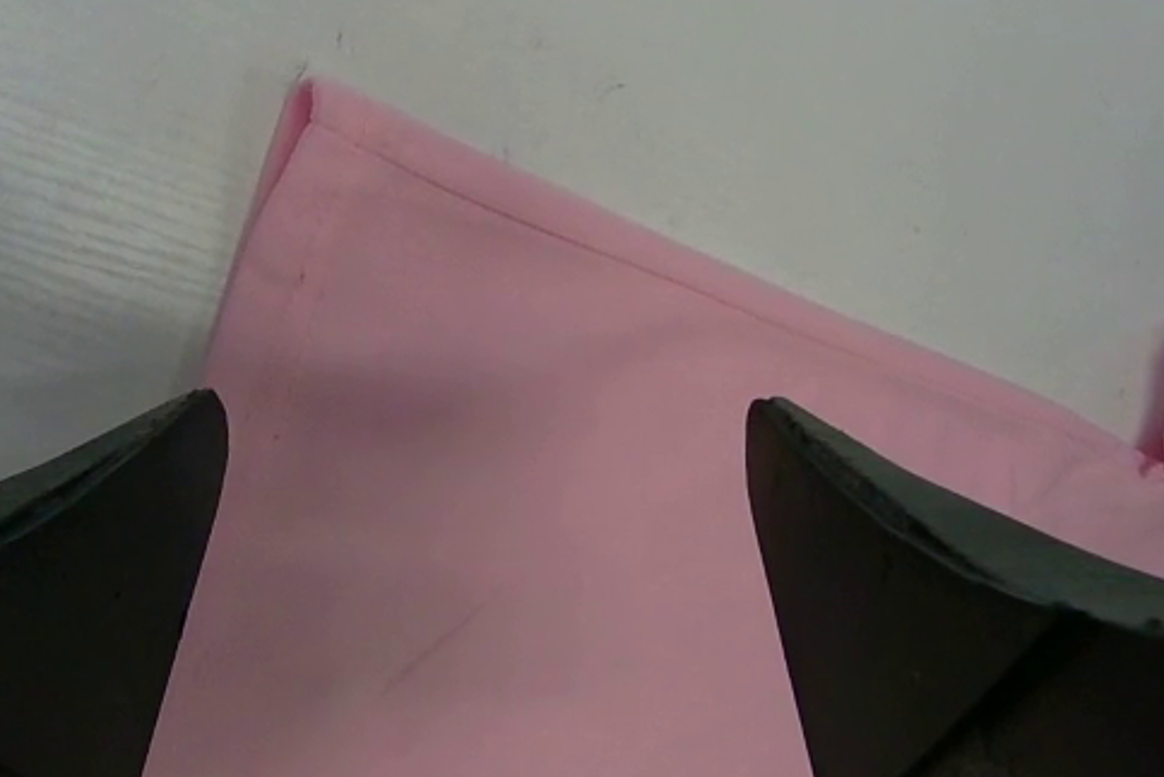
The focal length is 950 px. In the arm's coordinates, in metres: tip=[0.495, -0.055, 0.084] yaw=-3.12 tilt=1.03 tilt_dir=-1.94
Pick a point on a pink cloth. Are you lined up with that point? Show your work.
Pink cloth: pixel (479, 643)
Going straight down, the gripper lands at: (334, 388)
Offset right in the image ≈ 0.039 m
Offset up in the image ≈ -0.063 m
Image right, in the arm's axes = (cos(yaw), sin(yaw)) = (cos(-3.12), sin(-3.12)) = (-1.000, -0.022)
Image up, in the arm's axes = (-sin(yaw), cos(yaw)) = (0.022, -1.000)
Move = offset right * image right + offset up * image up = 0.039 * (-1.000, -0.022) + (-0.063) * (0.022, -1.000) = (-0.040, 0.062) m
Goal = tip + move = (0.495, -0.055) + (-0.040, 0.062) = (0.455, 0.007) m
Length of the move = sqrt((-0.040)^2 + 0.062^2) = 0.074 m
Lined up (within 0.02 m)? 0.074 >= 0.02, so no
